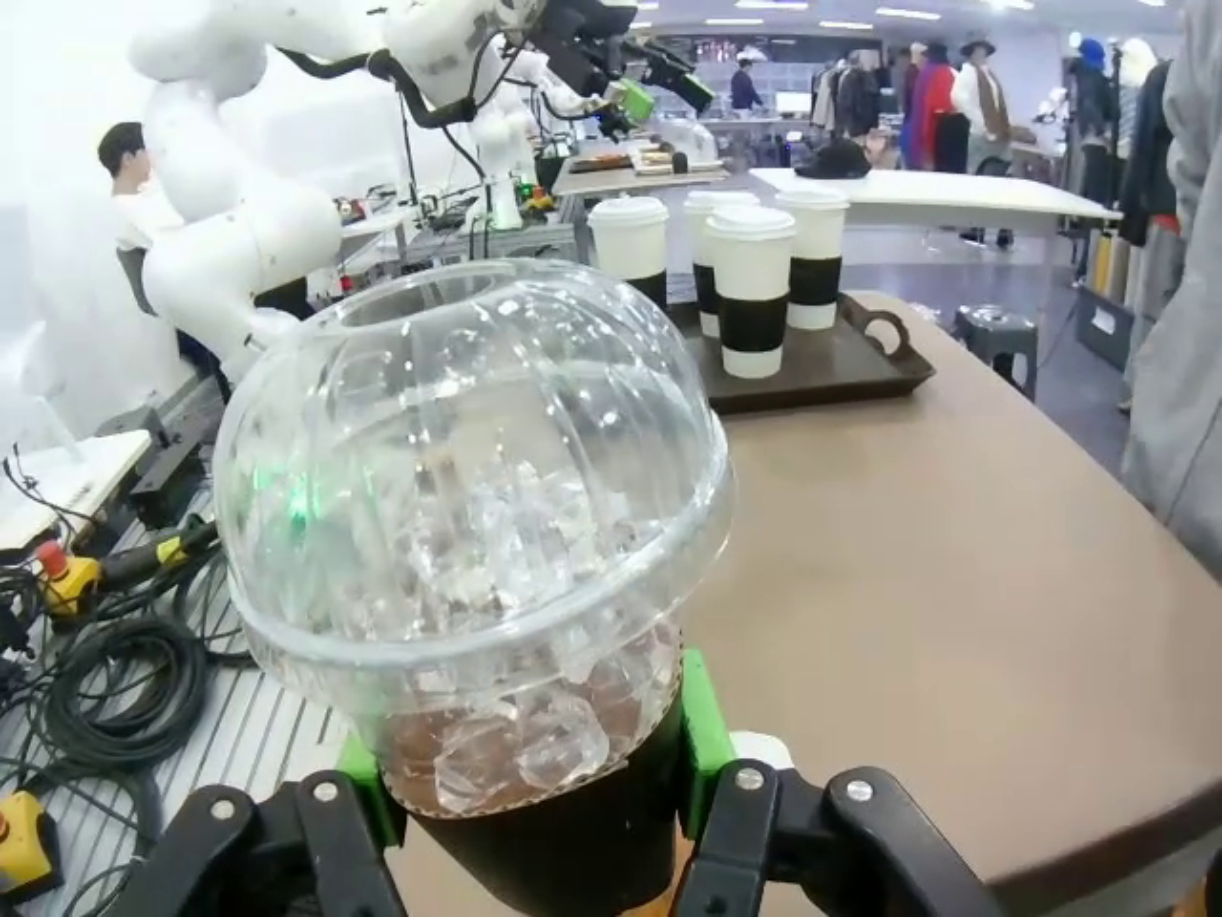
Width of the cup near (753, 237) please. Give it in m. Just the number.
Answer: 0.070
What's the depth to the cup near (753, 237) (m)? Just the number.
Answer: 0.613
